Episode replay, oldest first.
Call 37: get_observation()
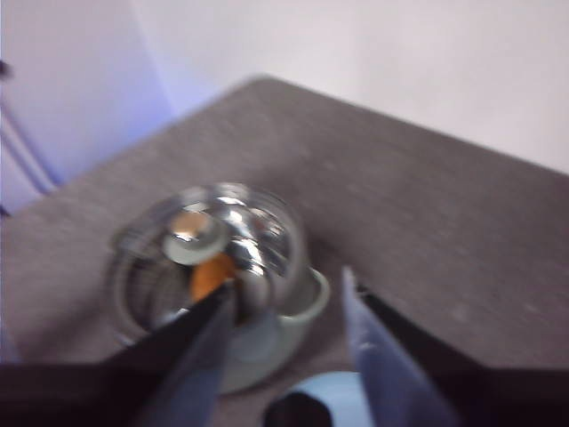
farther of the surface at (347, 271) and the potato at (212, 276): The surface at (347, 271)
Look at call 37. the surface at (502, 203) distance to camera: 646 millimeters
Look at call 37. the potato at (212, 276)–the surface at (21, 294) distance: 385 millimeters
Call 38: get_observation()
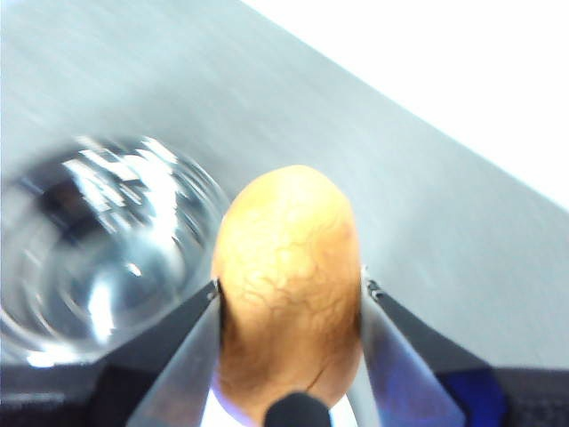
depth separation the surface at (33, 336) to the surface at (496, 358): 178 millimeters
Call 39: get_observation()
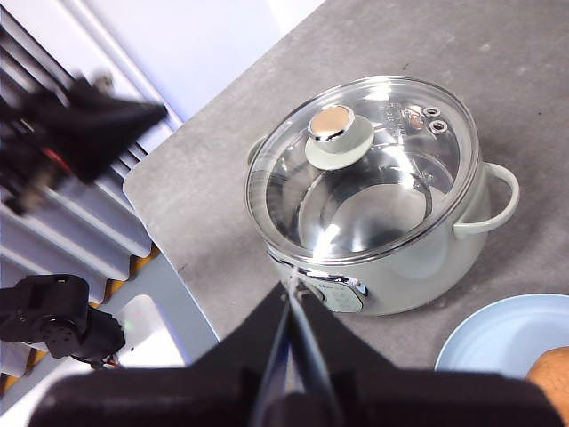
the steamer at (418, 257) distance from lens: 351 millimeters
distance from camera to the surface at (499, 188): 476 millimeters
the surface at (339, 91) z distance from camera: 465 millimeters
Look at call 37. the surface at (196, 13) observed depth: 1167 millimeters
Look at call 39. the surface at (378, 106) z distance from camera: 459 millimeters
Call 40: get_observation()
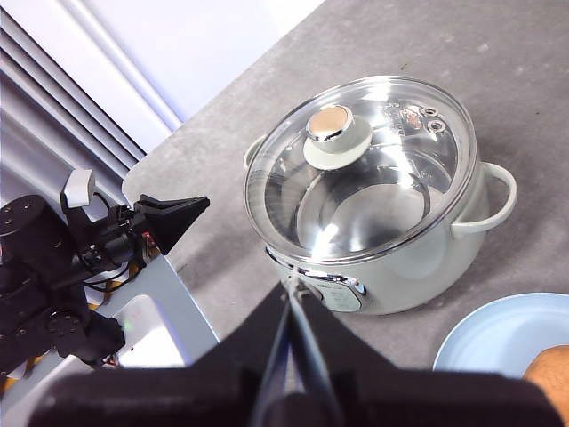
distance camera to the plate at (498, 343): 380 millimeters
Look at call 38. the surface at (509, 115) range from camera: 628 millimeters
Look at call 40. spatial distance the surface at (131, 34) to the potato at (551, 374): 1593 millimeters
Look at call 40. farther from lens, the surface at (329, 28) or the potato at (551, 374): The surface at (329, 28)
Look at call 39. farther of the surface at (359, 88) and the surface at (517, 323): The surface at (359, 88)
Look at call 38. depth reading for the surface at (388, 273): 567 millimeters
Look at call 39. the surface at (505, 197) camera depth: 466 millimeters
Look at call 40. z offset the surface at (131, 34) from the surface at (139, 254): 995 millimeters
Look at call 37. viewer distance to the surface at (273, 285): 565 millimeters
